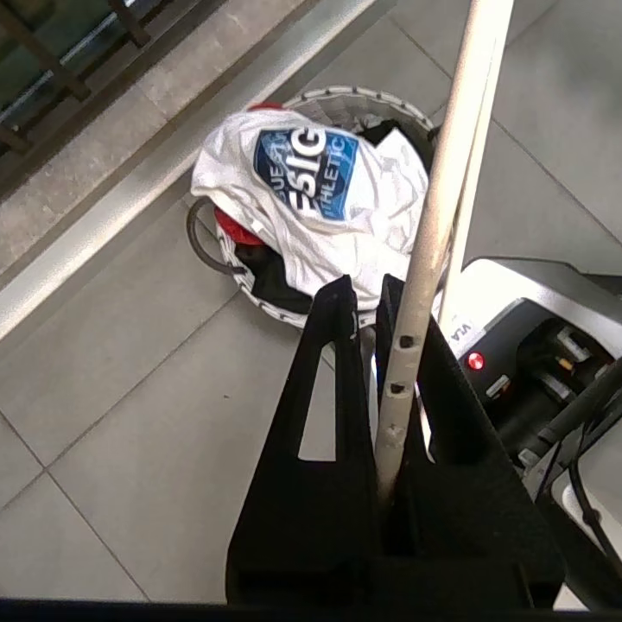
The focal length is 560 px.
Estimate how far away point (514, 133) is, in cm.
118.6
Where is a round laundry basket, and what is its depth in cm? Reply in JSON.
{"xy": [352, 109], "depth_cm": 91.9}
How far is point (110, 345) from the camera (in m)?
1.236
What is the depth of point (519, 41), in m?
1.201
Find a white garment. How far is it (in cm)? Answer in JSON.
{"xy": [320, 191], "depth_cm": 79.4}
